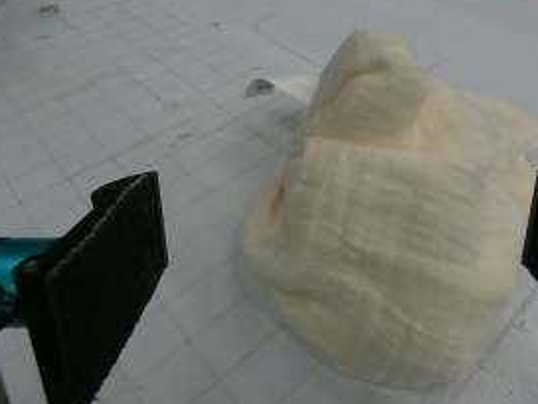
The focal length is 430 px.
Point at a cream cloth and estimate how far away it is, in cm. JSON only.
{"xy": [384, 230], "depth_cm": 13.8}
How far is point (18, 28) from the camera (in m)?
0.352
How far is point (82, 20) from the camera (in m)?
0.361
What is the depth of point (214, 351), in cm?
15.6
